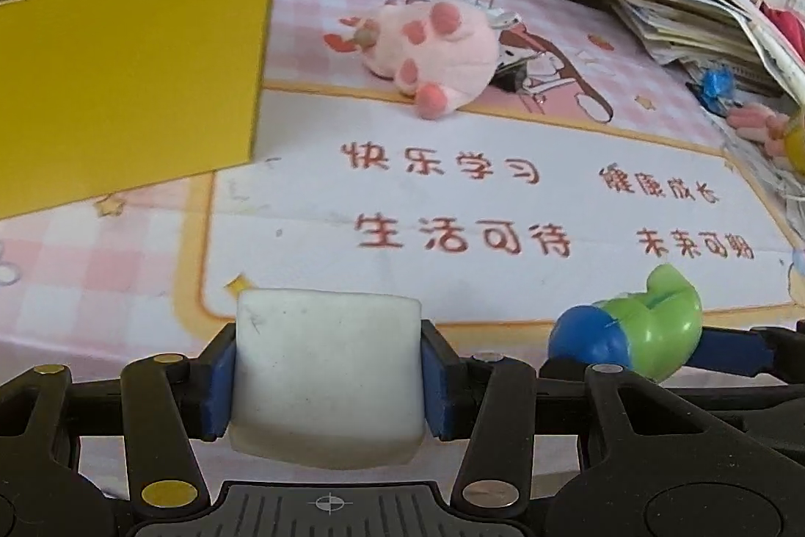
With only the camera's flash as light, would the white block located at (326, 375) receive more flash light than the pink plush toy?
yes
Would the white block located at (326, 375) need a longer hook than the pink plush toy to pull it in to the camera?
no
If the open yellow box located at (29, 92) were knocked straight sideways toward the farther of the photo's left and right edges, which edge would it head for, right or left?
right
